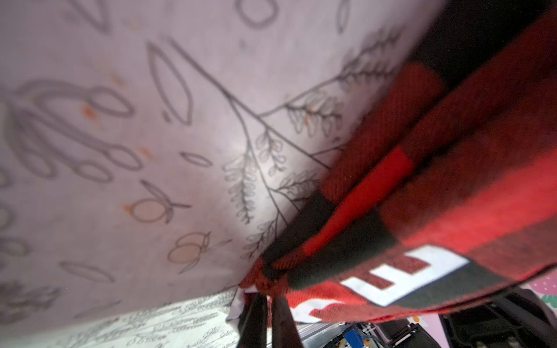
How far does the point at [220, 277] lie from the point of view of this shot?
Depth: 7.5 centimeters.
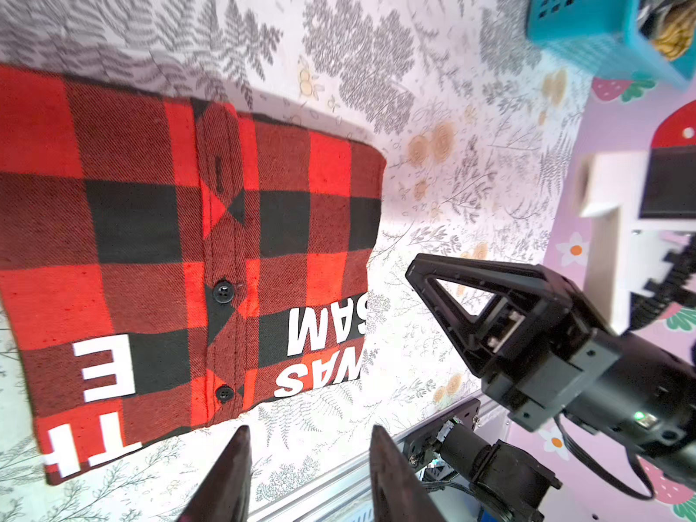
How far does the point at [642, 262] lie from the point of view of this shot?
Depth: 15.0 centimeters.
